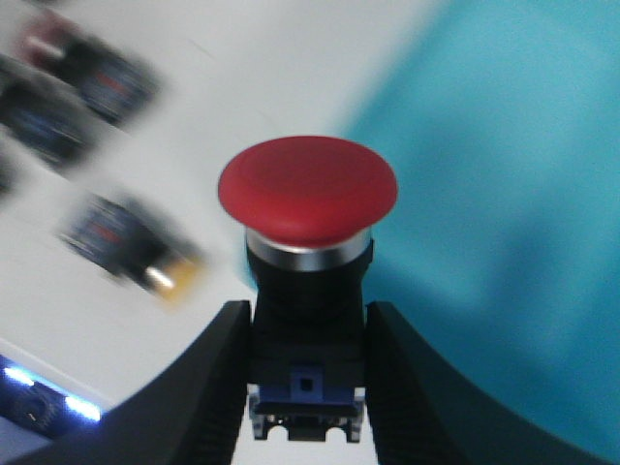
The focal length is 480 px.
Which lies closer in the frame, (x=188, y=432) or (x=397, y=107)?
(x=188, y=432)

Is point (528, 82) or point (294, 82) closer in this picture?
point (294, 82)

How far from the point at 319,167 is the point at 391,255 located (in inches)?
8.73

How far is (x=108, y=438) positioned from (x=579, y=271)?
0.346m

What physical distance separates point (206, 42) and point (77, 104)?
0.310ft

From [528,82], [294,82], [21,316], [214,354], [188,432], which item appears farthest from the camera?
[528,82]

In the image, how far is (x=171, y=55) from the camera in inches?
12.84

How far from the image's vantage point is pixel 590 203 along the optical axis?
0.345m

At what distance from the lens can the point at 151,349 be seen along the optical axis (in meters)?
0.300

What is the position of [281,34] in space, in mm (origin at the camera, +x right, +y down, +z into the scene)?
(-18, -132, 339)

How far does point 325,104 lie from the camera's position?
0.335m

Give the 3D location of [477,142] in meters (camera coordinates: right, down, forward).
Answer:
(0.123, -0.057, 0.347)

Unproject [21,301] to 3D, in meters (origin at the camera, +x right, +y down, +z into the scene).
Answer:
(-0.172, 0.049, 0.291)

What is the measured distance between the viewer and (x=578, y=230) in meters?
0.341

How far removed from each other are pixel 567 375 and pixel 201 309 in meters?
0.226

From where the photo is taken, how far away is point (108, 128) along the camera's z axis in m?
0.312

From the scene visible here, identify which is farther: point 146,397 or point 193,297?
point 193,297

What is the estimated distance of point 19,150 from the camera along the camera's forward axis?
0.982ft

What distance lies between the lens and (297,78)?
336mm

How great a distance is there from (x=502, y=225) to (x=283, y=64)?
0.191 meters

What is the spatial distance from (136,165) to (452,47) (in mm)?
241

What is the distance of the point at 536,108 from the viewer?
35.9 cm

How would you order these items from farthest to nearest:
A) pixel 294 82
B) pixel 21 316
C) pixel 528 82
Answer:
pixel 528 82, pixel 294 82, pixel 21 316
